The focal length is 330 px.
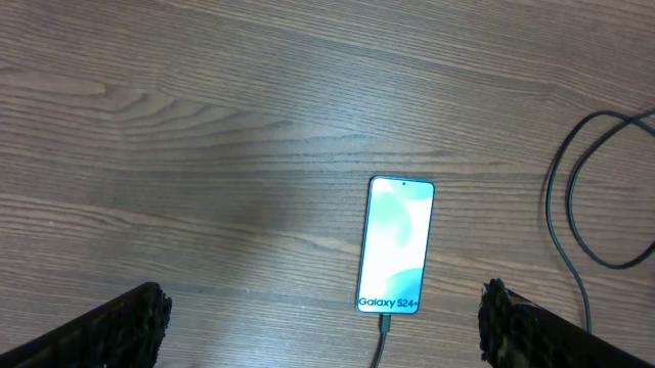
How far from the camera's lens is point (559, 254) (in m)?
0.42

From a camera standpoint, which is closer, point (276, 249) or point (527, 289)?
point (276, 249)

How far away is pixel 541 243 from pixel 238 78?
41.2 cm

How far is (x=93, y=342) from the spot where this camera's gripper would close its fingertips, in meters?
0.06

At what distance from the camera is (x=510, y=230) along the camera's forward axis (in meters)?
0.41

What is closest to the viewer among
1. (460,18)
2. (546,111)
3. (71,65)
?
(71,65)

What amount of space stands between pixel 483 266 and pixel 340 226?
18.8 cm

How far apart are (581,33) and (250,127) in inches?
16.01

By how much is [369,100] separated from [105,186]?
0.29 m

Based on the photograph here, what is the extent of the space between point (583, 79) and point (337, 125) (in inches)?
12.21

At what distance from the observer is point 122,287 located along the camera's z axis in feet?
1.15

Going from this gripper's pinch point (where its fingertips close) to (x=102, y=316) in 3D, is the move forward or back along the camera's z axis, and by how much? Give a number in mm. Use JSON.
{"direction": "back", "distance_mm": 24}

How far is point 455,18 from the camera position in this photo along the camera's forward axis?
0.37 meters

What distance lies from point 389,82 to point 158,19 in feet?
0.81

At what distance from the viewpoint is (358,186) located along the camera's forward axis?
1.227ft

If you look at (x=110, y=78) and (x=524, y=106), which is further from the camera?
(x=524, y=106)

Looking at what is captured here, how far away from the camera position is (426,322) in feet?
1.32

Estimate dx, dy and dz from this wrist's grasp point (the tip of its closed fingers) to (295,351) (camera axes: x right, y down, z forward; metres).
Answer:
(-0.037, 0.160, 0.289)

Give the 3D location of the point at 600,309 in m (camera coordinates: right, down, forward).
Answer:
(0.362, 0.166, 0.438)

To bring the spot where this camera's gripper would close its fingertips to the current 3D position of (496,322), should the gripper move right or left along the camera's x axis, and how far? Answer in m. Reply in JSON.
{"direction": "right", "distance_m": 0.047}

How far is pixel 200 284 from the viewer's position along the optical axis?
36.0cm

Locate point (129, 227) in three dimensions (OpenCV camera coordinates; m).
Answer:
(-0.207, 0.045, 0.344)

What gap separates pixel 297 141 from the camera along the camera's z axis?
0.36 m

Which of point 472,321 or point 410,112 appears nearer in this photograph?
point 410,112

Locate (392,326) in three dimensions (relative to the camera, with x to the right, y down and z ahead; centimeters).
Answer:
(7.7, 17.1, 39.8)

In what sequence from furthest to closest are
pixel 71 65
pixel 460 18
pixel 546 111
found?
1. pixel 546 111
2. pixel 460 18
3. pixel 71 65

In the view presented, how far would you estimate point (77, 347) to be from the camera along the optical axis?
2.52 inches
